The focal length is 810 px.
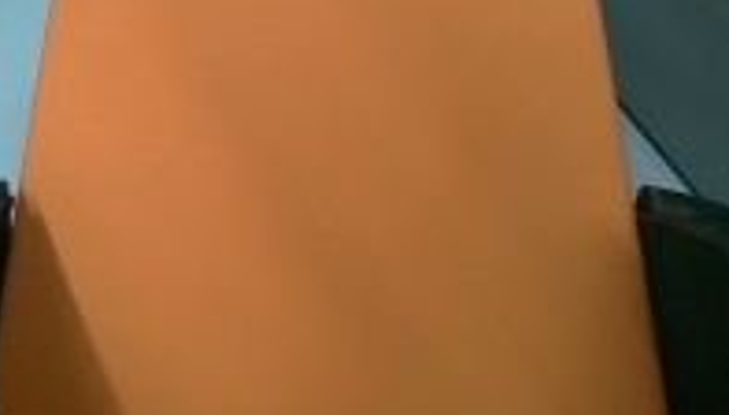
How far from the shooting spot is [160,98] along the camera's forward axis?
8.5 cm

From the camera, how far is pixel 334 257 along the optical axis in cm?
8.0

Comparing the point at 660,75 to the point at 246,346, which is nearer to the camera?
the point at 246,346

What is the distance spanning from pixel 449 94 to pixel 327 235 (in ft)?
0.069

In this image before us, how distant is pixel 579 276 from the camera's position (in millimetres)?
82

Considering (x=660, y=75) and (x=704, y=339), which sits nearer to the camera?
(x=704, y=339)

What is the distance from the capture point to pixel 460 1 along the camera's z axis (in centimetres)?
9.3

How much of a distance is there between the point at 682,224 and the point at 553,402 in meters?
0.021

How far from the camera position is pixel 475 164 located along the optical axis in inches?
3.37

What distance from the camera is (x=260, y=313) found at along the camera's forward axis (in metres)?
0.078

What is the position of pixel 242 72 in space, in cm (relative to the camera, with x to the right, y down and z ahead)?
(-1.4, -1.5, 8.7)

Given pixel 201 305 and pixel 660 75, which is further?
pixel 660 75

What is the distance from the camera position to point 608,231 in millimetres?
85

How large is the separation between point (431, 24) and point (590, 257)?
1.19 inches

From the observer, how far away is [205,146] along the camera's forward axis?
8.4cm

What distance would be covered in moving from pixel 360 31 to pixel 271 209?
24 mm

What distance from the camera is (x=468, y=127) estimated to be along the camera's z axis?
0.087 metres

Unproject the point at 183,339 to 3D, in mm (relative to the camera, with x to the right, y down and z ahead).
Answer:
(-17, 13, 76)

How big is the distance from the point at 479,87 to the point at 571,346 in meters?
0.028

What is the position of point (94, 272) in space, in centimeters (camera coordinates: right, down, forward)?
(-2.7, 0.7, 7.7)
